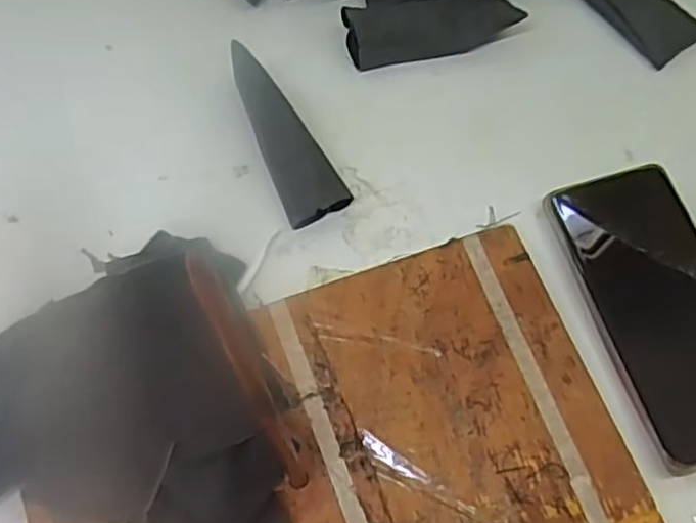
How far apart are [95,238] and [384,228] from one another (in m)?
0.16

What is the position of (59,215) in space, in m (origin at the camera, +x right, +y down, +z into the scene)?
(-0.159, -0.025, 0.406)

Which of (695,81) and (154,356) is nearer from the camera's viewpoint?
(154,356)

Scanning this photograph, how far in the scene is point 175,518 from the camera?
31.9 centimetres

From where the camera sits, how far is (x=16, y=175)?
0.42m

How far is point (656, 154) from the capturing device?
0.43 meters

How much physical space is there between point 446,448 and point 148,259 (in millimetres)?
182

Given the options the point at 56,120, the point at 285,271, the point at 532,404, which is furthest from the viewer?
the point at 56,120

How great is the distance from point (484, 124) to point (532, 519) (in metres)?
0.23

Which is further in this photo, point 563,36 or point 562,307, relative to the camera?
point 563,36

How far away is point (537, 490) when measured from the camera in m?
0.33

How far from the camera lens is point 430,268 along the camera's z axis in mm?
381

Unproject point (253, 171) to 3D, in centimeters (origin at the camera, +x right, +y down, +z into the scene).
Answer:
(-5.3, -5.1, 41.8)

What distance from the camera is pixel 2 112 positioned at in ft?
1.45

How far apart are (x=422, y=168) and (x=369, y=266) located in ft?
0.24

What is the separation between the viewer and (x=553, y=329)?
36.8 centimetres

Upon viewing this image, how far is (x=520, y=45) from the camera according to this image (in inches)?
17.98

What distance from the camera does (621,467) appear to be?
0.34 metres

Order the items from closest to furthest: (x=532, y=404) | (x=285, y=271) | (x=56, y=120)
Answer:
(x=532, y=404), (x=285, y=271), (x=56, y=120)

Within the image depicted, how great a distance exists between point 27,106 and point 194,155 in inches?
4.32

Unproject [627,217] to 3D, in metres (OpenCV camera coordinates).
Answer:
(0.161, -0.025, 0.412)

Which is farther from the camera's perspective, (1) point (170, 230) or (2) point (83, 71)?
(2) point (83, 71)

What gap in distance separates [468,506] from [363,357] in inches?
3.43
